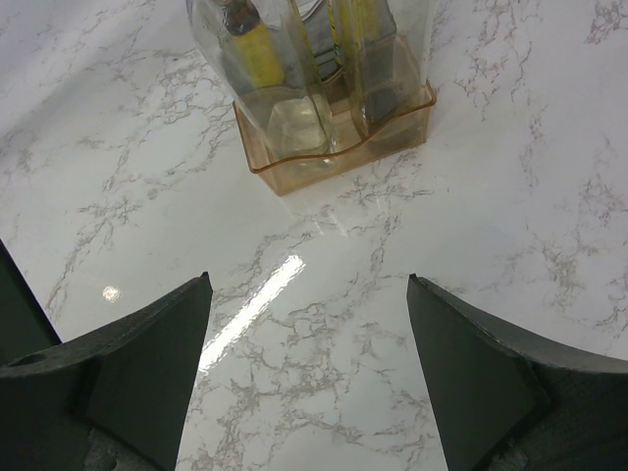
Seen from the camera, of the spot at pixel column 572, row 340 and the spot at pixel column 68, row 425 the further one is the spot at pixel column 572, row 340.
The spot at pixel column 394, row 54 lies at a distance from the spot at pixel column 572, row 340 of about 0.251 m.
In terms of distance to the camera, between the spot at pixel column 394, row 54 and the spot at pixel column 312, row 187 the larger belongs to the spot at pixel column 312, row 187.
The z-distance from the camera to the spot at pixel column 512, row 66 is 0.366 m.
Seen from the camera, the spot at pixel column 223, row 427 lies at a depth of 0.327 m.
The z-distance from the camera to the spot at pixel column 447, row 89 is 0.373 m.
